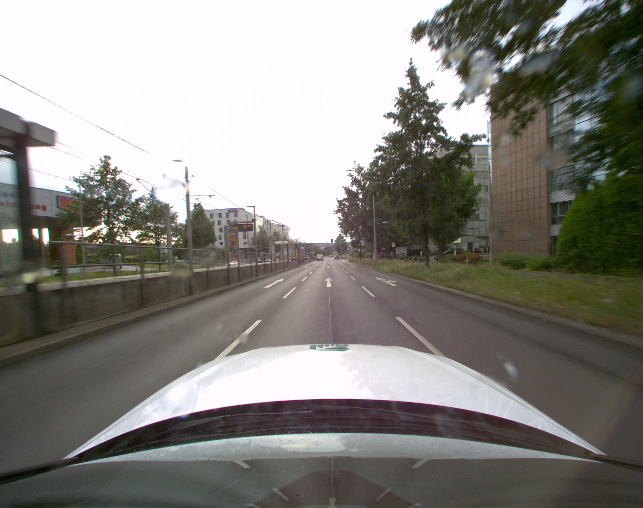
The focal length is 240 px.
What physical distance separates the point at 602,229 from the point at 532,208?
69.7 feet

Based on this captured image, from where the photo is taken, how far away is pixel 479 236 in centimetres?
5147

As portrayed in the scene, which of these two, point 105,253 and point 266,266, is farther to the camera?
point 105,253

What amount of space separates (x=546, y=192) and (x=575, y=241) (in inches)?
765

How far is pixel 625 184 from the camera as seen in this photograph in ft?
13.6

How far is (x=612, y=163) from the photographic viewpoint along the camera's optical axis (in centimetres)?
462

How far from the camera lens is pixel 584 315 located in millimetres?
4886

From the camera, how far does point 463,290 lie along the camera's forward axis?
29.3 ft

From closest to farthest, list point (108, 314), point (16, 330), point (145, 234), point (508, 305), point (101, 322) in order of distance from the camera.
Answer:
1. point (16, 330)
2. point (101, 322)
3. point (108, 314)
4. point (508, 305)
5. point (145, 234)

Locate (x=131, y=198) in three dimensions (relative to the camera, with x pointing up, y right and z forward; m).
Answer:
(6.66, -24.08, 29.78)

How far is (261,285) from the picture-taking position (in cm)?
1266

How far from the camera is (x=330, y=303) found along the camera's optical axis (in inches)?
295

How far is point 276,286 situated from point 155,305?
5931 mm

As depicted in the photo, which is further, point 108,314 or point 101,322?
point 108,314

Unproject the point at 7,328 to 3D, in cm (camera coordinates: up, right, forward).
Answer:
(-124, -523, 395)

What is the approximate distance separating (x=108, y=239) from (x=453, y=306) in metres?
36.2

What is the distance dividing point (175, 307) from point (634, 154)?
11.3m

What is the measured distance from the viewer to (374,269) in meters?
24.9

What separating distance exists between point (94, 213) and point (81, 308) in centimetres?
3225

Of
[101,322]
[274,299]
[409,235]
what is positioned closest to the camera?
[101,322]

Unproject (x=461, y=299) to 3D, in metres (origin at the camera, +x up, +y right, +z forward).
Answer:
(-1.51, 4.41, 7.81)

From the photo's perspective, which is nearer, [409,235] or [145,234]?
[409,235]

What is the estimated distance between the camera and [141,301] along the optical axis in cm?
676
